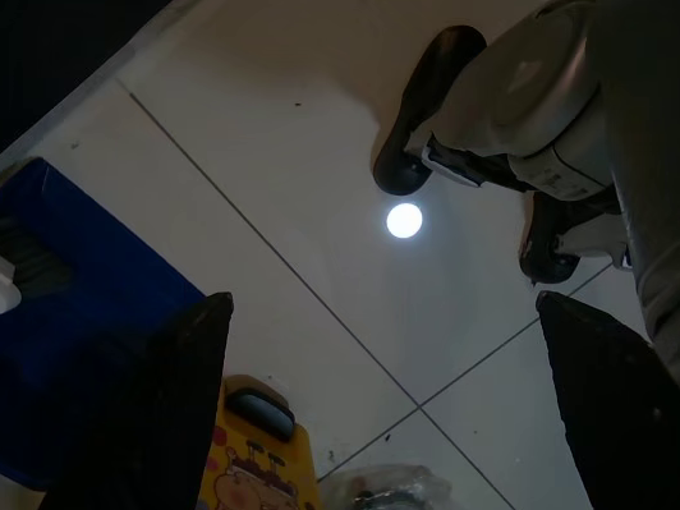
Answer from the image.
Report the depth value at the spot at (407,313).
Estimated at 65.0 cm.

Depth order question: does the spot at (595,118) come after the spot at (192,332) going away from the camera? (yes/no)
Yes.

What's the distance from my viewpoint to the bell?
This photo doesn't show any bell.

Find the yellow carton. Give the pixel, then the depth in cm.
(255,497), 54.3 cm

